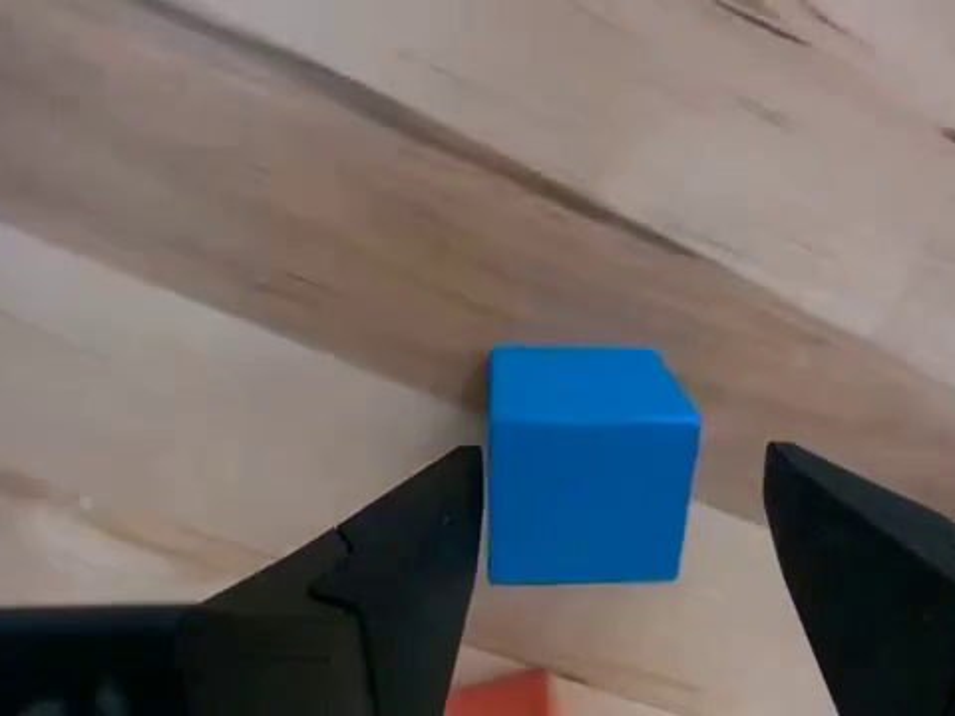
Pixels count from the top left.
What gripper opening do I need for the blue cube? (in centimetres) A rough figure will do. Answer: 3 cm
